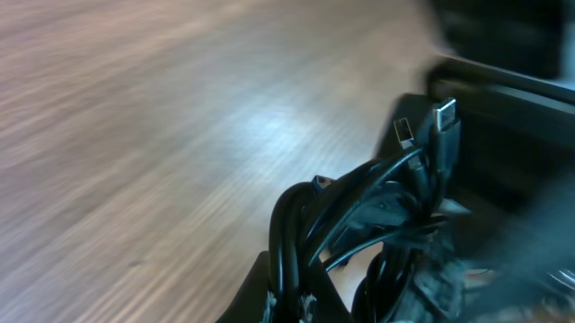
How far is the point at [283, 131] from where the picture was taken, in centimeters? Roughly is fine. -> 32 cm
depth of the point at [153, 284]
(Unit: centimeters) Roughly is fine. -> 22 cm
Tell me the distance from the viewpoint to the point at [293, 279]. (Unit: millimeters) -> 78 mm
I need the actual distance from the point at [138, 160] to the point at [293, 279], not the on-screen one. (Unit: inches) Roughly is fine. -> 8 in
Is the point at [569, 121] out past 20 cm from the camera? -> No
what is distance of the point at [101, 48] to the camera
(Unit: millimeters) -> 244 mm
